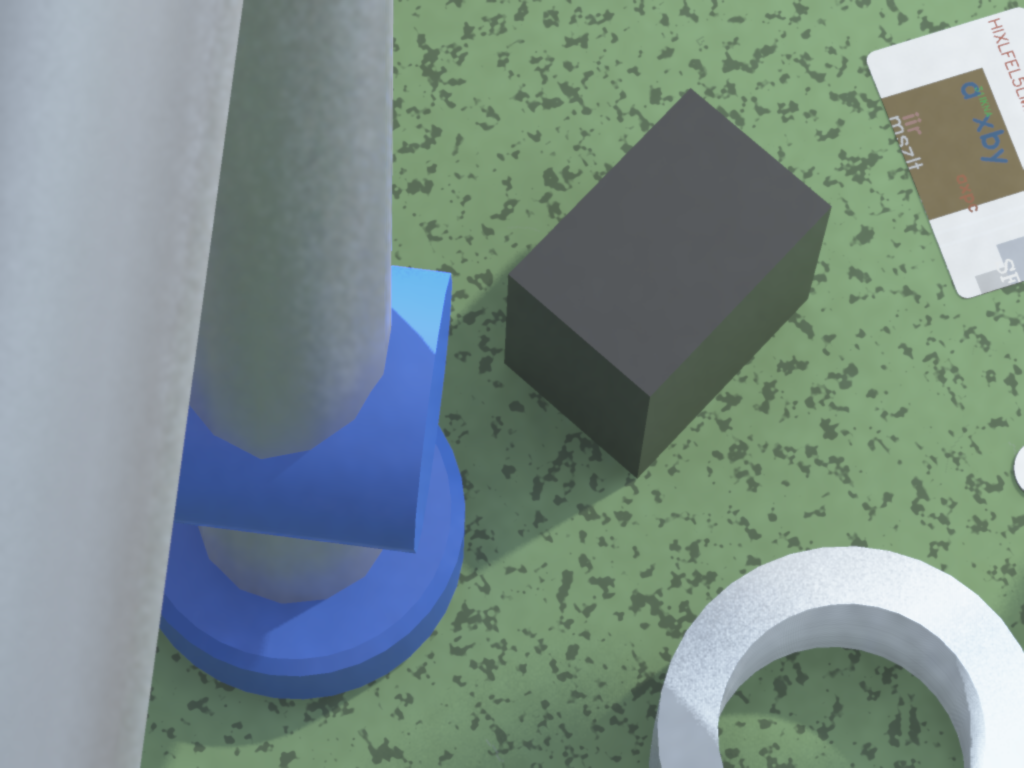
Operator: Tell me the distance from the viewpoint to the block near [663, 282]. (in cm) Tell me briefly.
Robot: Depth: 113.2 cm.
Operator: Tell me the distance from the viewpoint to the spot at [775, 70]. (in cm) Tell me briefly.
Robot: Depth: 123.8 cm.
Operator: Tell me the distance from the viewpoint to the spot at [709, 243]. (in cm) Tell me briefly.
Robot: Depth: 113.6 cm.
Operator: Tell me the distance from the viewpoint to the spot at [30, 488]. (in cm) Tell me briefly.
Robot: Depth: 53.1 cm.
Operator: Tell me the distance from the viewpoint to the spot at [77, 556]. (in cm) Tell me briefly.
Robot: Depth: 53.5 cm.
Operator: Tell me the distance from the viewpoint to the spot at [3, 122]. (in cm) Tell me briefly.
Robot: Depth: 53.0 cm.
